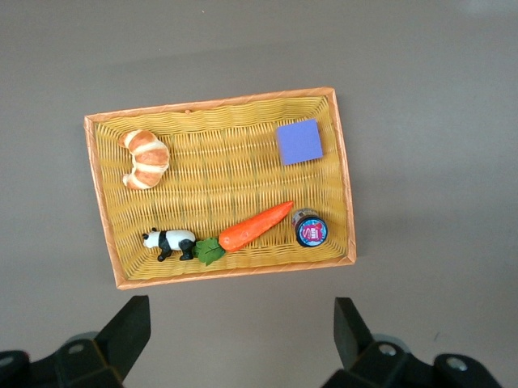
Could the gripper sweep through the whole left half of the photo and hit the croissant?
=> Yes
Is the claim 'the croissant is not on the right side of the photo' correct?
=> Yes
